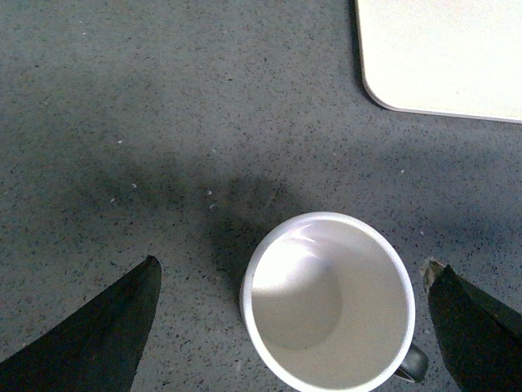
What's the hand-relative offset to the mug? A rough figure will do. 4 centimeters to the right, then 12 centimeters down, then 10 centimeters forward
